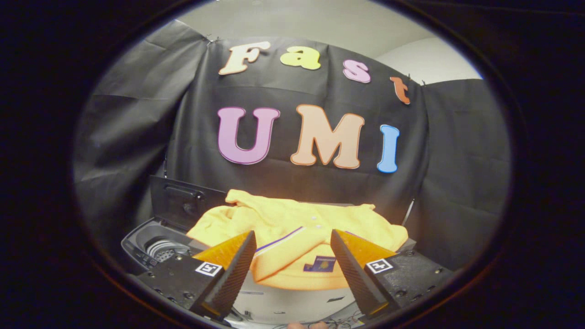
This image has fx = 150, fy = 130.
**Estimate depth: pixel (x=379, y=194). (Unit: cm) Reply in plain English.**
Around 69.1 cm.

**Does the camera see pixel (x=367, y=145) from a shorter distance than pixel (x=177, y=189)?**
Nope.

**What is the distance between the camera and pixel (x=356, y=69)? (Unit: cm) Reply in plain English.**
Pixel (x=356, y=69) sits about 60.3 cm away.

**What's the distance to pixel (x=323, y=159) from the camera position? (Unit: cm) Reply in plain English.**
Approximately 62.5 cm.

**distance camera pixel (x=194, y=182)
(Unit: cm) Reply in plain English.**
Depth: 62.3 cm.

**Tell me the distance from the viewpoint to pixel (x=406, y=87). (Unit: cm) Reply in plain English.**
Around 64.1 cm.

**If I drew a straight line from pixel (x=323, y=159) to pixel (x=356, y=69), how long would it be? (Unit: cm) Reply in plain English.**
Estimated: 64.1 cm.

